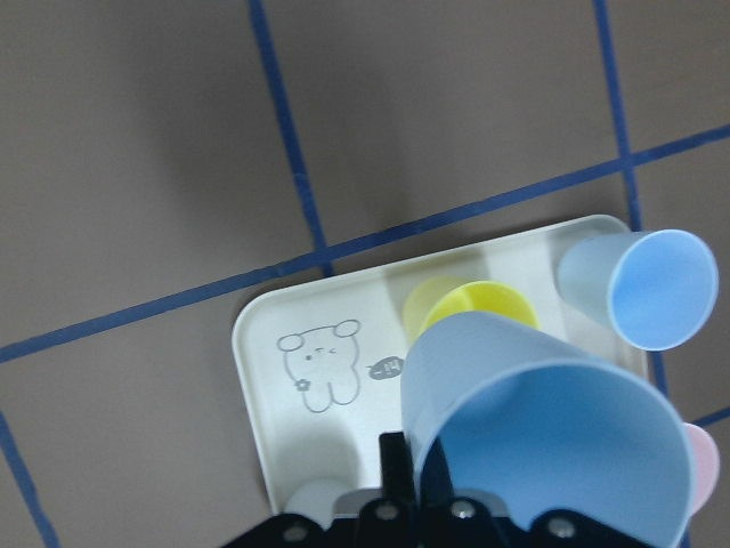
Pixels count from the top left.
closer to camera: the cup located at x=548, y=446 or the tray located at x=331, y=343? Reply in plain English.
Between the cup located at x=548, y=446 and the tray located at x=331, y=343, the lens is nearest to the cup.
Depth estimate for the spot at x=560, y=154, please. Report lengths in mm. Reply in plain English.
The spot at x=560, y=154 sits 389 mm from the camera.
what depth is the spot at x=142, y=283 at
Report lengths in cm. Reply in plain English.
Seen from the camera, the spot at x=142, y=283 lies at a depth of 35.0 cm.
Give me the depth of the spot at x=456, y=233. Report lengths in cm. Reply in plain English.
Along the camera's viewing axis, the spot at x=456, y=233 is 38.4 cm out.
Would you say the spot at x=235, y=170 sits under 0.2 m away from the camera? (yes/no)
no
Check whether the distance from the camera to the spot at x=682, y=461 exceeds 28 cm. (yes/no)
no
